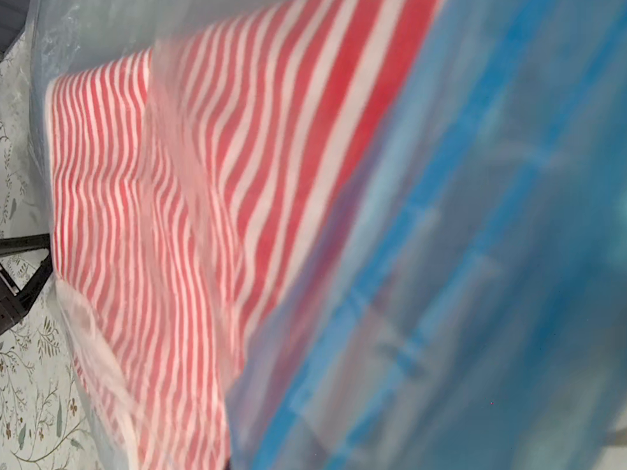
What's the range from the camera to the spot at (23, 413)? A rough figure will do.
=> about 0.43 meters
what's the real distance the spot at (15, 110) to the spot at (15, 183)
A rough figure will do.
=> about 0.09 meters
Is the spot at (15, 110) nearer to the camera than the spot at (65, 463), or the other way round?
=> the spot at (65, 463)
